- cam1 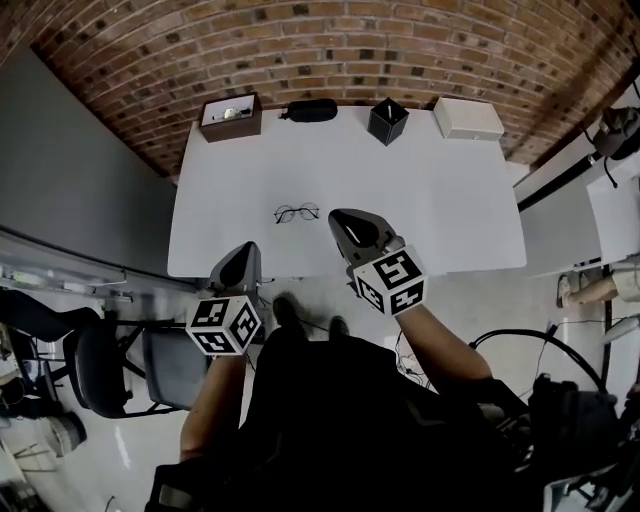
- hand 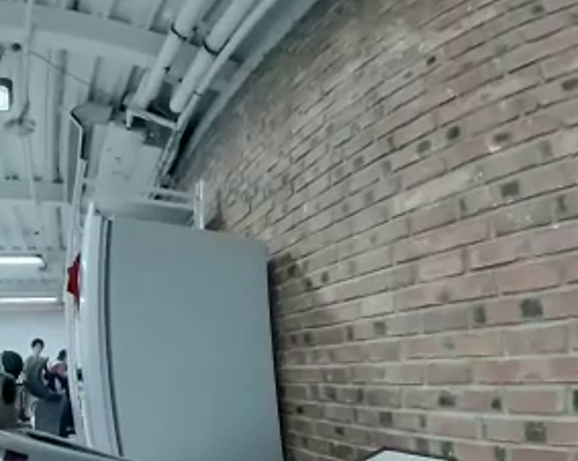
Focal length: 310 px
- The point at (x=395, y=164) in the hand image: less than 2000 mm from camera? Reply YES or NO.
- YES
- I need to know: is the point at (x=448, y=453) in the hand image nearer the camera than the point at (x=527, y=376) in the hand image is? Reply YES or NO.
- NO
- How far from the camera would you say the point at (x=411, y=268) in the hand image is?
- Depth: 675 mm.
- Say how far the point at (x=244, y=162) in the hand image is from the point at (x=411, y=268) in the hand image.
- The distance is about 1038 mm.
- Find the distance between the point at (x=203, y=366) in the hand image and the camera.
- 802 mm from the camera.
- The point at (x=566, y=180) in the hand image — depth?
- Roughly 446 mm.
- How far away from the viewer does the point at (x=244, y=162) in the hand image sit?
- Its depth is about 1502 mm.
